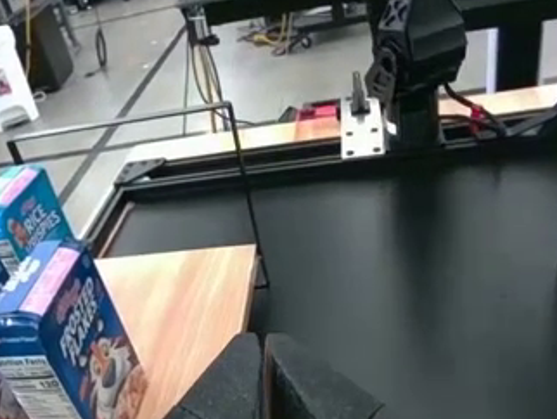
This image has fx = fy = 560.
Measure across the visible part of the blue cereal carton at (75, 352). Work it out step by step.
True size ≈ 7.5 cm
Endpoints: (16, 393), (120, 322)
Size in the image = √((120 - 16)² + (393 - 322)²) = 126 px
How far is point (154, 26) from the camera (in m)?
4.97
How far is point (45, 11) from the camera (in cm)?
406.6
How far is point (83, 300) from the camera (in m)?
0.32
